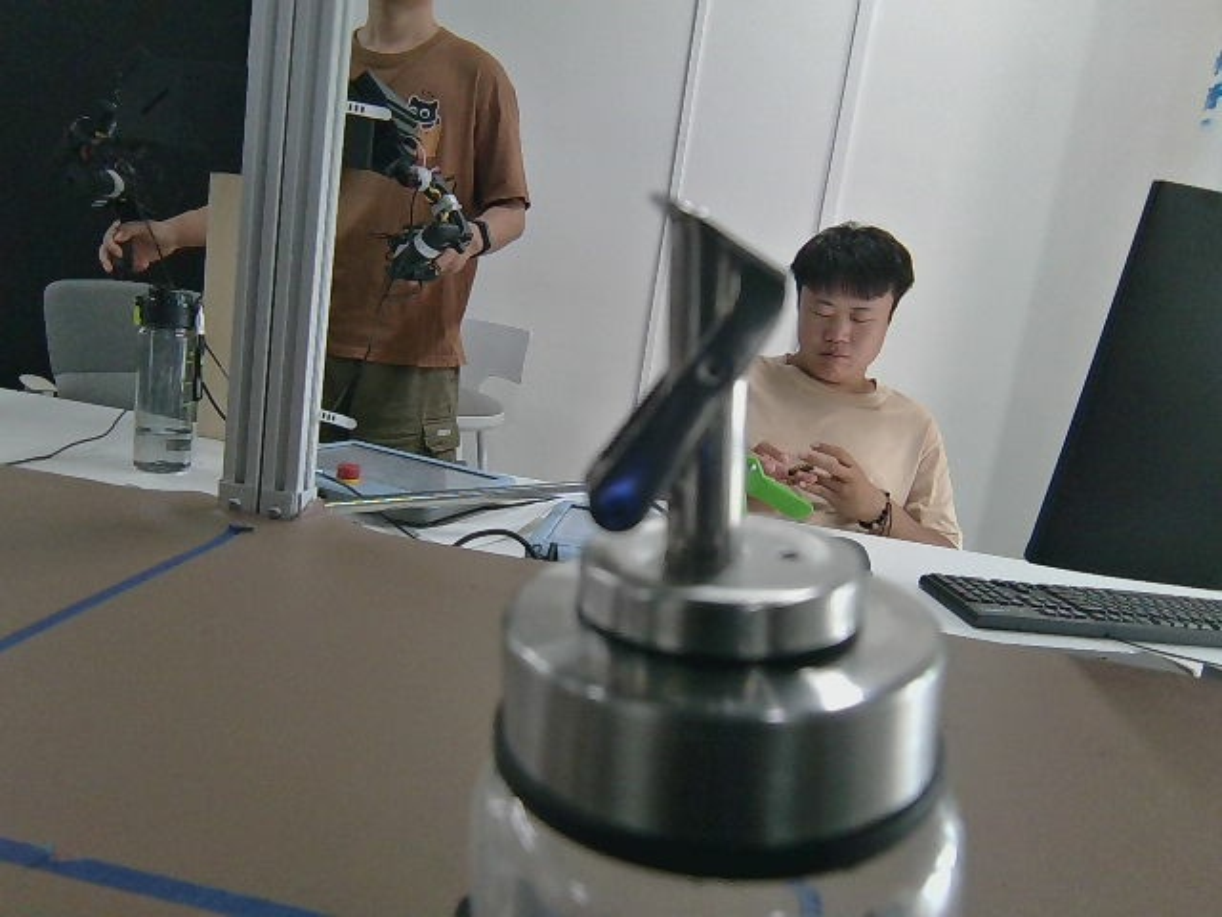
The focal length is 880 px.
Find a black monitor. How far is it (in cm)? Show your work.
Pixel: (1131, 507)
Endpoints: (1122, 575), (1182, 186)
Span in the image = sqrt((1182 - 1122)**2 + (575 - 186)**2) = 394 px
Actual span ~ 31.7 cm
Depth = focal length * actual span / span in the image = 880 * 31.7 / 394 = 70.8 cm
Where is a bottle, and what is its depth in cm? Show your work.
Pixel: (167, 314)
Endpoints: (167, 472), (169, 291)
Span in the image = sqrt((169 - 167)**2 + (472 - 291)**2) = 181 px
Actual span ~ 23.4 cm
Depth = focal length * actual span / span in the image = 880 * 23.4 / 181 = 113.8 cm
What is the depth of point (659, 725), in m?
0.180
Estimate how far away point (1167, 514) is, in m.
0.737
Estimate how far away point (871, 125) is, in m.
2.384
